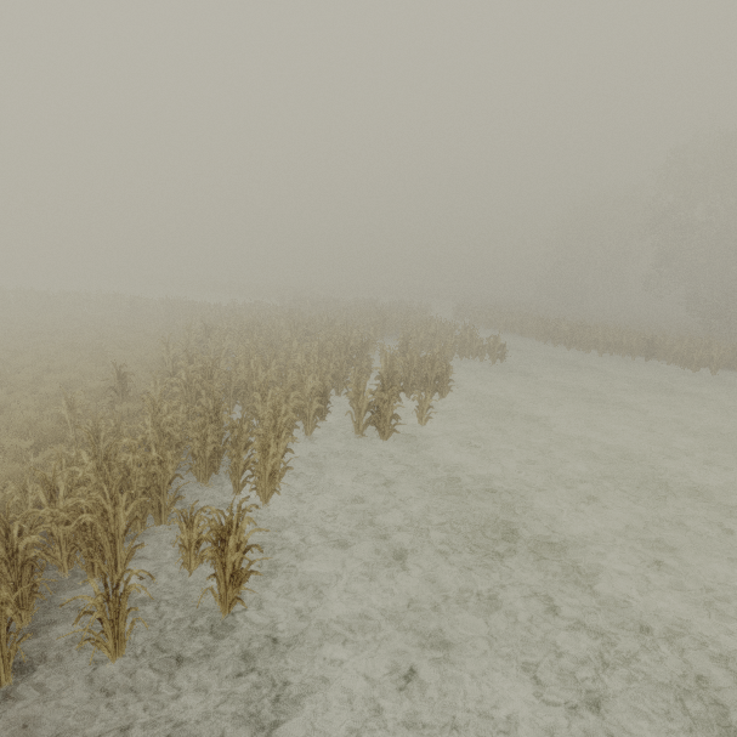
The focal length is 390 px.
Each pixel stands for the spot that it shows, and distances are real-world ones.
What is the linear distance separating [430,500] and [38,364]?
1537cm

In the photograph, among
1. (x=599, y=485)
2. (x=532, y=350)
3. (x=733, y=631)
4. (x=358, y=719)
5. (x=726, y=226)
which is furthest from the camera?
(x=726, y=226)

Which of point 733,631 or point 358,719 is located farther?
point 733,631

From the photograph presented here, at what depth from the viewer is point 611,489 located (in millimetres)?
9691

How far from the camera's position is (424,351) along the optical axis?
941 inches

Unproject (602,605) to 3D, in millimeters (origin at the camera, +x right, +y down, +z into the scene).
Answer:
(3746, 3792, 6206)

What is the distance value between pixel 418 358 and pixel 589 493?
25.4 feet

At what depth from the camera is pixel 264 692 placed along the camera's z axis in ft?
14.9

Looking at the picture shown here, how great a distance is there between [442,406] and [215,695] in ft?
37.8

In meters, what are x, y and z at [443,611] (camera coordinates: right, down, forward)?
(1.14, 3.68, 5.86)

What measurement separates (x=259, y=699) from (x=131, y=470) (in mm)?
4090

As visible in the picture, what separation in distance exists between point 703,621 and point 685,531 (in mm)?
2704

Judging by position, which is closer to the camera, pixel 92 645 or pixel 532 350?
pixel 92 645

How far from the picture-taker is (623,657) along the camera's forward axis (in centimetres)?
536

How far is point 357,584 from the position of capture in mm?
6221

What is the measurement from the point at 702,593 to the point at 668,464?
5.62 meters

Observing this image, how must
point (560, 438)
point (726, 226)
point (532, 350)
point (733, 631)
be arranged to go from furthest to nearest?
point (726, 226)
point (532, 350)
point (560, 438)
point (733, 631)

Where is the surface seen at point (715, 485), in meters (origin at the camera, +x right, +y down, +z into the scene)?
(9.11, 3.07, 10.22)

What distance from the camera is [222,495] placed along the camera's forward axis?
8.17 metres

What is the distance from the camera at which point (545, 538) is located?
7.72 m

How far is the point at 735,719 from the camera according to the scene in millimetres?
4676

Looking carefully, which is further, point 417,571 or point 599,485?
point 599,485
